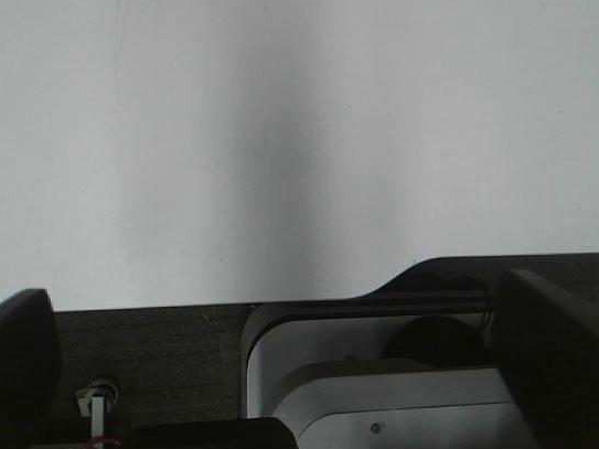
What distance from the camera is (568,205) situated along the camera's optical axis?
34.7 centimetres

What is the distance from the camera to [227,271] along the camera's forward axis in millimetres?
315

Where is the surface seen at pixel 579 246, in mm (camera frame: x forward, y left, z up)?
(353, -175, -13)

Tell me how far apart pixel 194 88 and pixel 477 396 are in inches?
17.75

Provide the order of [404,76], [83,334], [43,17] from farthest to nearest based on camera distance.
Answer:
[83,334] → [404,76] → [43,17]

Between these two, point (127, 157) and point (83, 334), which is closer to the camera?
point (127, 157)

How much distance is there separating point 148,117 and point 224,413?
3.340ft

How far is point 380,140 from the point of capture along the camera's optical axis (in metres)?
0.321

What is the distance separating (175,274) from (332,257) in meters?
0.091

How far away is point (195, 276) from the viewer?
312 millimetres

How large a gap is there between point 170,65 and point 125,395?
1013mm

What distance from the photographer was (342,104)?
1.033 feet

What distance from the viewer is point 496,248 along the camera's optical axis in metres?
0.343

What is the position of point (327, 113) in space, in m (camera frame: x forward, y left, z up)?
(0.314, -0.016, 0.065)

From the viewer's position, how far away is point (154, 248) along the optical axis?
306mm

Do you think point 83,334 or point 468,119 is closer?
point 468,119

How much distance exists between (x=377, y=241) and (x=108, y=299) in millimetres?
158

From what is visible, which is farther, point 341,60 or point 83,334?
point 83,334

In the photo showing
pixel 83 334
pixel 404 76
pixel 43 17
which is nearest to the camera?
pixel 43 17

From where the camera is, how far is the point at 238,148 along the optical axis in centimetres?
30.8

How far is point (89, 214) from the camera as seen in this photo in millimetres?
298

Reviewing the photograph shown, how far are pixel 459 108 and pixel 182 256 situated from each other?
0.608ft

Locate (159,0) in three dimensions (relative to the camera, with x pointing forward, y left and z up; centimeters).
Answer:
(29.0, 7.7, 12.3)
